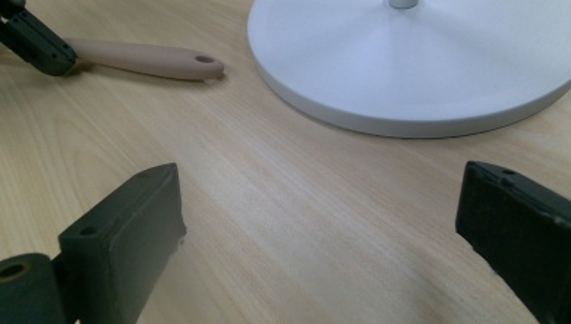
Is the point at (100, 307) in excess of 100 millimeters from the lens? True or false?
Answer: false
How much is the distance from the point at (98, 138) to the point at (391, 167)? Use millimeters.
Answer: 163
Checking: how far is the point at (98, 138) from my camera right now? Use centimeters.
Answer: 18.6
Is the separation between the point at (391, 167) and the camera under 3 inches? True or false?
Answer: false
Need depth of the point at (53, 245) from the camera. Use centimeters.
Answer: 14.8
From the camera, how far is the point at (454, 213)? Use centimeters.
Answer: 12.7
